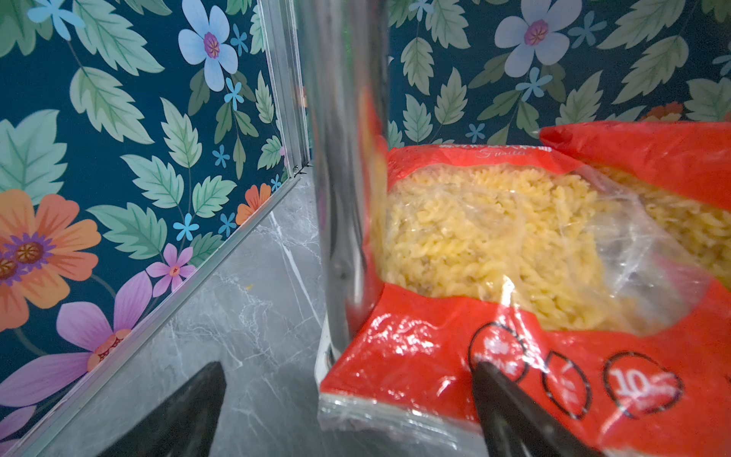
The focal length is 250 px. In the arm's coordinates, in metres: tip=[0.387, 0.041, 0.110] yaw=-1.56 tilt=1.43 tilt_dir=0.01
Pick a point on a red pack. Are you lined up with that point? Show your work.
Red pack: pixel (638, 394)
Spot straight below the gripper: (348, 378)
Offset right in the picture ≈ 0.099 m
Offset up in the picture ≈ -0.009 m
Picture right, in the arm's axes = (cos(yaw), sin(yaw)) = (cos(-1.56), sin(-1.56)) = (0.011, -1.000)
Picture up, in the arm's axes = (-sin(yaw), cos(yaw)) = (1.000, 0.011)
Move = offset right × picture right + offset up × picture up = 0.099 × (0.011, -1.000) + (-0.009) × (1.000, 0.011) = (-0.008, -0.099) m
Goal = tip + move = (0.387, 0.041) + (-0.008, -0.099) = (0.379, -0.058) m
Length of the move = √((-0.008)² + (-0.099)²) = 0.099 m
Lined up (within 0.02 m)? 0.099 ≥ 0.02, so no
